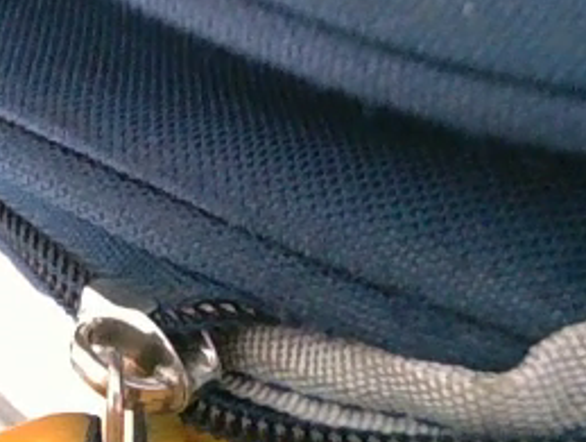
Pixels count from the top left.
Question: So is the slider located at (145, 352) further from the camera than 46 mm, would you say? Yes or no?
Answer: yes

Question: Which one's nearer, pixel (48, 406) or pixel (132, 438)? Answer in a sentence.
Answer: Between pixel (48, 406) and pixel (132, 438), the one more in the foreground is pixel (132, 438).

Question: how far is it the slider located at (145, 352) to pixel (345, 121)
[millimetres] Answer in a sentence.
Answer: From the slider located at (145, 352) to pixel (345, 121) it is 28 mm.

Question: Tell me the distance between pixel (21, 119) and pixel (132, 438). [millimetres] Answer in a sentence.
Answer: The direct distance between pixel (21, 119) and pixel (132, 438) works out to 33 mm.

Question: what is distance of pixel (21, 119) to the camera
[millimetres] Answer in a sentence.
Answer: In camera coordinates, pixel (21, 119) has a depth of 86 mm.

